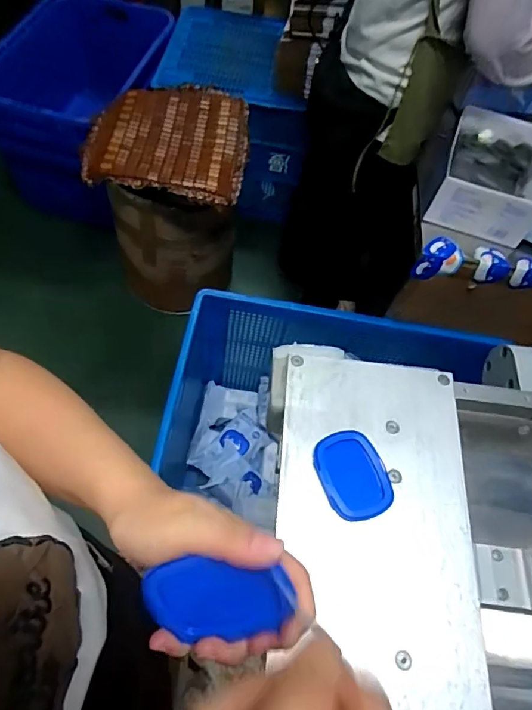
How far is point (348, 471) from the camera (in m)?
0.438
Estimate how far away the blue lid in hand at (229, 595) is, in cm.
25.5
